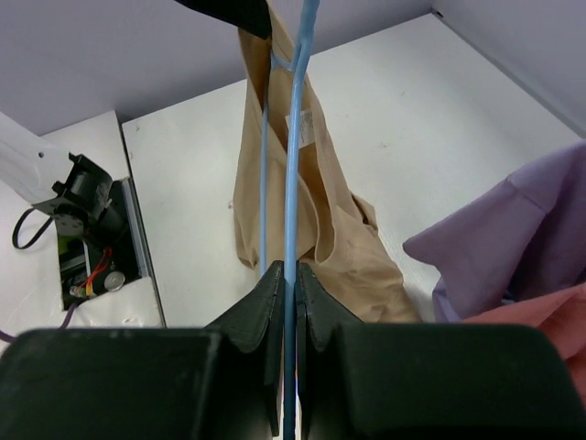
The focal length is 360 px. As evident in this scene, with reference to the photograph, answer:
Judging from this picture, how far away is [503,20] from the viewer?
66.0cm

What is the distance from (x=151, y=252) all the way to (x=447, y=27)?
0.742 meters

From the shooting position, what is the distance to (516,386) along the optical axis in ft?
0.099

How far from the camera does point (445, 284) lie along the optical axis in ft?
1.362

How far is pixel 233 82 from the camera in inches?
30.27

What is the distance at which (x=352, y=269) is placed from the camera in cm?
37.5

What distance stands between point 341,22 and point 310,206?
590mm

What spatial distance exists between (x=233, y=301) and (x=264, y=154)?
0.788 ft

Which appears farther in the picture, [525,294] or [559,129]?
[559,129]

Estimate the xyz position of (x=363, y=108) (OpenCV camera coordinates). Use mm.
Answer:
(134, -200, 656)

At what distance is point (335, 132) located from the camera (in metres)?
0.633

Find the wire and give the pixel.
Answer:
(295,119)

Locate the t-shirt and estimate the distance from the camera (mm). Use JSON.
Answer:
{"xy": [311, 220], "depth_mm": 352}

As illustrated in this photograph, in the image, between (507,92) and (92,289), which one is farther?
(507,92)

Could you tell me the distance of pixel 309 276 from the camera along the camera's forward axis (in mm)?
123

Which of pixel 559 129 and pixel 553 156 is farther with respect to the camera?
pixel 559 129

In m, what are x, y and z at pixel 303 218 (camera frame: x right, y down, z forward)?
(0.014, 0.000, 0.355)

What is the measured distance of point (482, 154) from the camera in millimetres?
577

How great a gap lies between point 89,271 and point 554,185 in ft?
1.851
